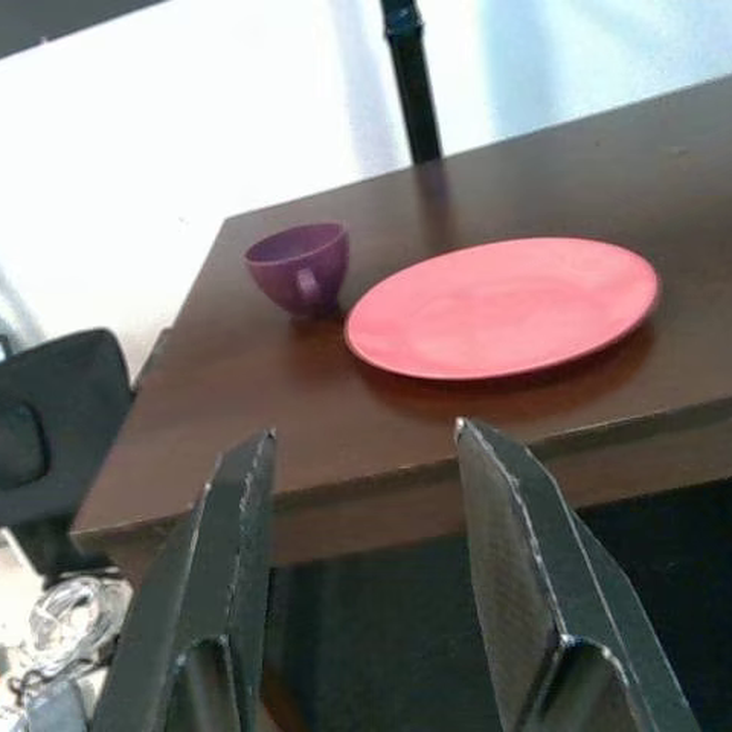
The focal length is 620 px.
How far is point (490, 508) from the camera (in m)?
0.09
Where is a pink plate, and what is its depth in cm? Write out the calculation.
Position in the image: (504, 305)
Opposite edges: (345, 337), (658, 282)
Size in the image = √((658 − 345)² + (337 − 282)²) = 318 px
Actual size ≈ 21.8 cm
Depth = focal length × actual size ÷ size in the image = 620 × 21.8 ÷ 318 = 42.5 cm
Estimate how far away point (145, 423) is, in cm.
49.5
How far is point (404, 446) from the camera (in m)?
0.37
